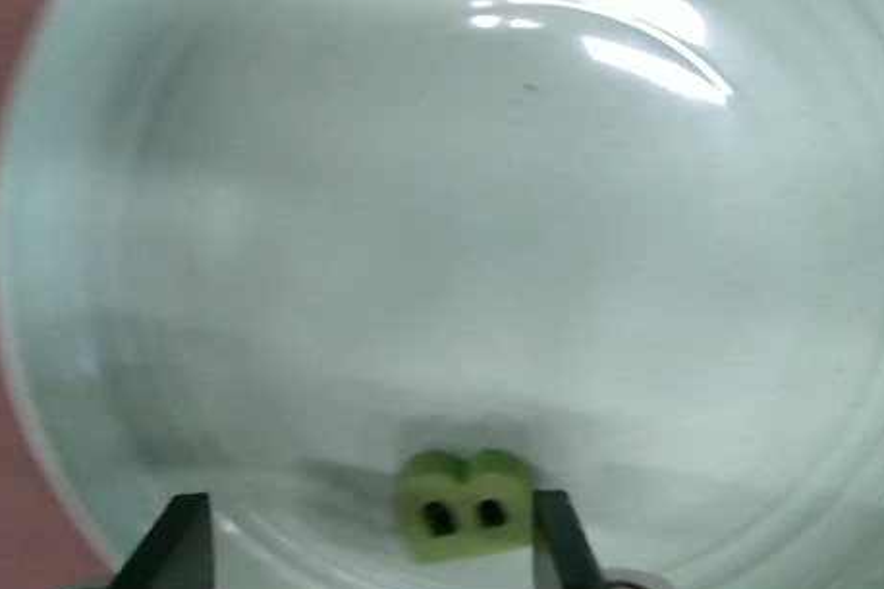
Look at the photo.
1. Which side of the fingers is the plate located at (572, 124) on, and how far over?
Right: 0.040m.
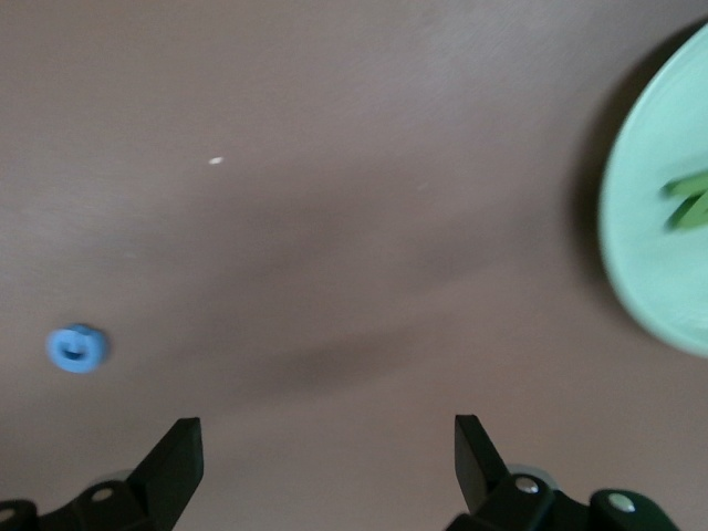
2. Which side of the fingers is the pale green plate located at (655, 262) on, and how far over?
Right: 0.191m.
